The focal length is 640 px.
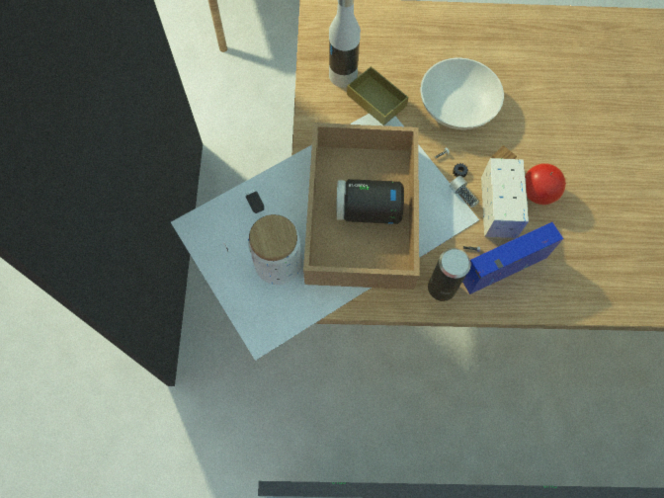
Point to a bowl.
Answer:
[461, 93]

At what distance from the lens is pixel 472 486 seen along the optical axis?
0.902 m

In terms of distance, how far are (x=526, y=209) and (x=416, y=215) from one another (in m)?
0.201

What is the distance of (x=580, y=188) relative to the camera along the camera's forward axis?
4.091 feet

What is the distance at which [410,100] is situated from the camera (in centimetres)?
132.2

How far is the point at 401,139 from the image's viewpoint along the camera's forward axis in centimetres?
123.3

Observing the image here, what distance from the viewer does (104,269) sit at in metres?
1.187

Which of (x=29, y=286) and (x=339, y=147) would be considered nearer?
(x=339, y=147)

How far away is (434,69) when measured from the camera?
1302 millimetres

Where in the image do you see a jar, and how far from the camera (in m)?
(275, 249), 1.050 m

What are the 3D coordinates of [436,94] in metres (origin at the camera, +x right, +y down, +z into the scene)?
(0.218, -0.322, 1.319)

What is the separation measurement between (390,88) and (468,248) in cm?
37.7

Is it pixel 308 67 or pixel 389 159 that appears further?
pixel 308 67

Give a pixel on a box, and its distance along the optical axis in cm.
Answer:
[512,257], 108.8 cm

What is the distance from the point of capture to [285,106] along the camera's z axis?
2092 millimetres

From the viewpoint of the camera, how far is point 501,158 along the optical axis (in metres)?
1.231

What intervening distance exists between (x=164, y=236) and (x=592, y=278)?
100.4 centimetres

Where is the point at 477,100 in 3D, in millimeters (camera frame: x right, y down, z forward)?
(304, -310, 1318)

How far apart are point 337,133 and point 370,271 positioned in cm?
29.6
